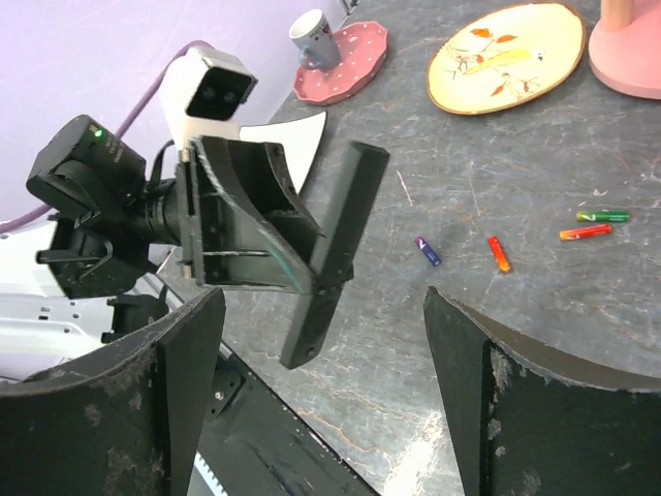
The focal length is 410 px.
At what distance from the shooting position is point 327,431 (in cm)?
43.3

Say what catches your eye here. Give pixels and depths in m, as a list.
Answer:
- table [620, 310]: 0.352 m
- batteries [500, 255]: 0.422 m

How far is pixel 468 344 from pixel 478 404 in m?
0.015

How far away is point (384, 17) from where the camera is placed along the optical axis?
768 millimetres

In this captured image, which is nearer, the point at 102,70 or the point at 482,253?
the point at 482,253

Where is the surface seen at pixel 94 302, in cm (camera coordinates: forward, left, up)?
(45.5, 26.6, -6.1)

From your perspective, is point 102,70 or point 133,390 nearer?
point 133,390

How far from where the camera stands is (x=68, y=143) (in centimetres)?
27.7

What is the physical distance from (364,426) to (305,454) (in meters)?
0.074

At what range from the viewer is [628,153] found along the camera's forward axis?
414 mm

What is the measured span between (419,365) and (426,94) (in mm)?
404

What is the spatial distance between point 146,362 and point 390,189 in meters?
0.494

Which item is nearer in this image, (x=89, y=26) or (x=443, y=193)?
(x=443, y=193)

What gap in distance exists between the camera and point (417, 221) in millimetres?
505

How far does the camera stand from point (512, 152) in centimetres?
48.4

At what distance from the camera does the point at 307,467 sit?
1.394ft

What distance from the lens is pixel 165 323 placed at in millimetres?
109

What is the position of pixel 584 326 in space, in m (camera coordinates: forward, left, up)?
(0.360, -0.230, -0.070)
